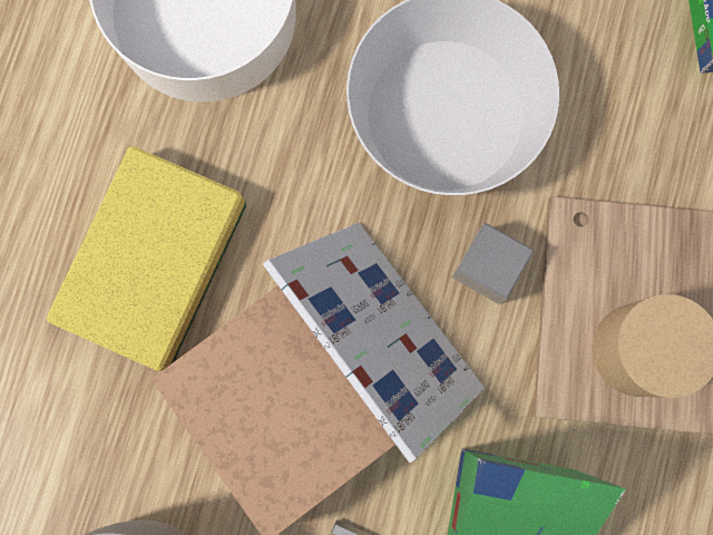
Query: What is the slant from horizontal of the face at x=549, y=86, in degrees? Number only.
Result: 77
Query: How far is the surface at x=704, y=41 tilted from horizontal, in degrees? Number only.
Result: 89
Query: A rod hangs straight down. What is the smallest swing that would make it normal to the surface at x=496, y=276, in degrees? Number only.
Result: 0
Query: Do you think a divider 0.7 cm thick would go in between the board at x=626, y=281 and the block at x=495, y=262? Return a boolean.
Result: true
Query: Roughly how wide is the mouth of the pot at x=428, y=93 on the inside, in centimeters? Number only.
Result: 11.2
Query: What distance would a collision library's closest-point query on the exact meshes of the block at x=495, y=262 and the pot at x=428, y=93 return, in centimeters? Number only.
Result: 1.7
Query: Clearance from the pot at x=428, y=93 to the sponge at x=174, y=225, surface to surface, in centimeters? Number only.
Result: 7.4
